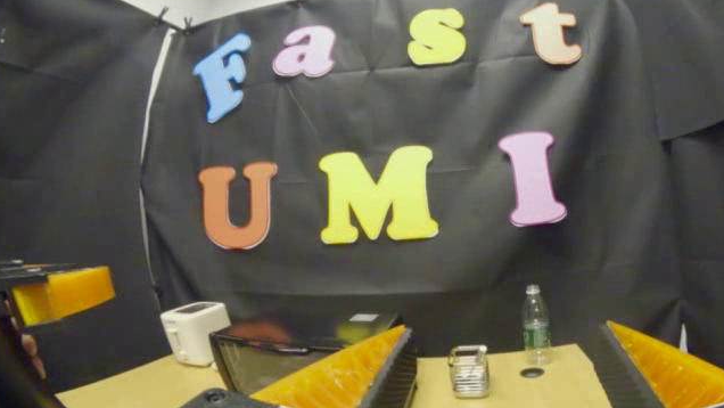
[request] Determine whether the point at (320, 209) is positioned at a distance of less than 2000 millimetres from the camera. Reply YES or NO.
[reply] YES
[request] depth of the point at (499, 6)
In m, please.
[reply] 1.13 metres
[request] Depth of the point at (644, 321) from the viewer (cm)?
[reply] 76 centimetres
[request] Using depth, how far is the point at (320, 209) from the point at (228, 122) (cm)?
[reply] 57 centimetres
